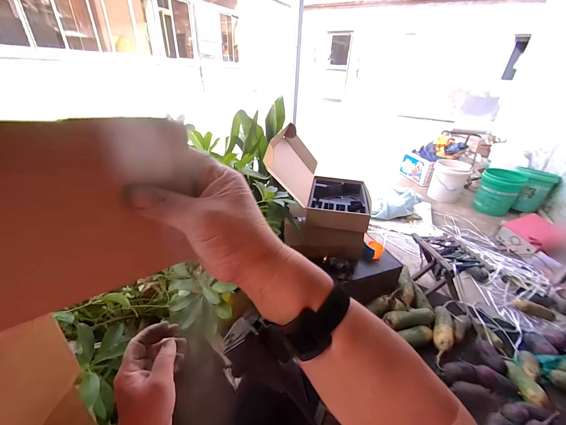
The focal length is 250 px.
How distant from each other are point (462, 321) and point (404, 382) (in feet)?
3.62

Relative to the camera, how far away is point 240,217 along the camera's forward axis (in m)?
0.19

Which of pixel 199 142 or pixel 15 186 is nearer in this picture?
pixel 15 186

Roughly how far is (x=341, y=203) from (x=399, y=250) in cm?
67.4

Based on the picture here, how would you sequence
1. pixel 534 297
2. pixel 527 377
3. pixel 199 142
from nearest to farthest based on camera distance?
pixel 199 142 → pixel 527 377 → pixel 534 297

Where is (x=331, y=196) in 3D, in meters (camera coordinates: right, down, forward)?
(0.251, -0.082, 1.274)

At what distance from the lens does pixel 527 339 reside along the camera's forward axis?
0.96 metres

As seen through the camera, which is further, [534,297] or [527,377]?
[534,297]

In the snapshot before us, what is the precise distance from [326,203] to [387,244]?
0.72 m

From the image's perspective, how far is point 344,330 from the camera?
0.21m

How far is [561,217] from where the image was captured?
148.6 cm

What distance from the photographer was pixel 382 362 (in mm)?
212

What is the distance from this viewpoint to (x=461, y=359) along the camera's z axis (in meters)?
0.94

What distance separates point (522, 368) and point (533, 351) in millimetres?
121

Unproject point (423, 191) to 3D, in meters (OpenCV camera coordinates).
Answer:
(1.297, -0.196, 2.282)

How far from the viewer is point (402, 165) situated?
2.59 meters

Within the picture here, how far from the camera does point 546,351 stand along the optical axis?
902 mm

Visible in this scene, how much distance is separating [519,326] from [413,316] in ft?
1.47

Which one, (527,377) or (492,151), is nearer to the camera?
(527,377)

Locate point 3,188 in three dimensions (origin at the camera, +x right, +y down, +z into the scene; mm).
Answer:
(-289, -25, 256)

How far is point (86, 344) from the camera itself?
48.4 cm

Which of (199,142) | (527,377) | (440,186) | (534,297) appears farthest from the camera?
(440,186)

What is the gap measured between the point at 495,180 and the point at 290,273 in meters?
2.08
